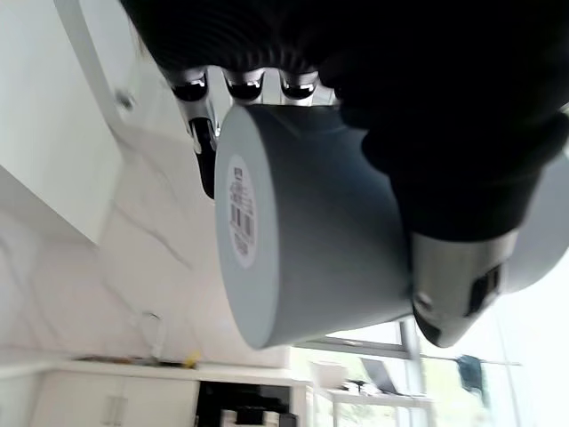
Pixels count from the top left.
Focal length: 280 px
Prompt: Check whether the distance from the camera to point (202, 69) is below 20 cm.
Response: yes

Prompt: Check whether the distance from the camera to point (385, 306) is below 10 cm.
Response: yes

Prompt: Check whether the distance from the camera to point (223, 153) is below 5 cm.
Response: no

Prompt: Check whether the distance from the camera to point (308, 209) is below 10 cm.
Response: yes

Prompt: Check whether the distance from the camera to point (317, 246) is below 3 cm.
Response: no

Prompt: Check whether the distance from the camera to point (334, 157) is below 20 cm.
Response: yes

